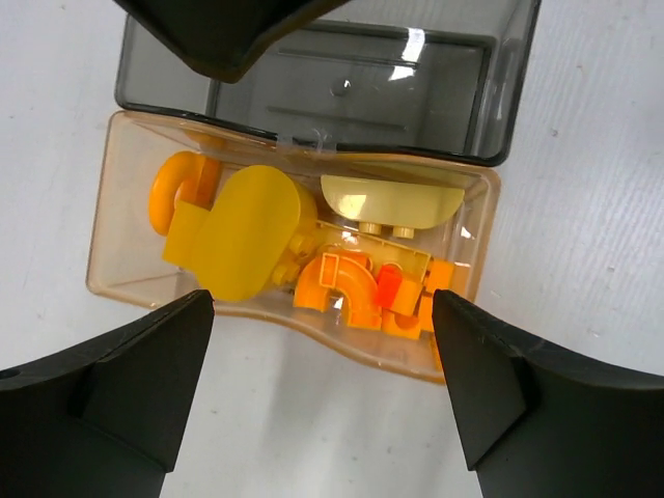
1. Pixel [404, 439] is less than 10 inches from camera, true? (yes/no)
Yes
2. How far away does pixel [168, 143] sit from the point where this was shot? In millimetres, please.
197 millimetres
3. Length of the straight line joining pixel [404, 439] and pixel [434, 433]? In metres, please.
0.016 metres
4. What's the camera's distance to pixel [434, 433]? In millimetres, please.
213 millimetres
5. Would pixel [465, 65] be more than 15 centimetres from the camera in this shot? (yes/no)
Yes
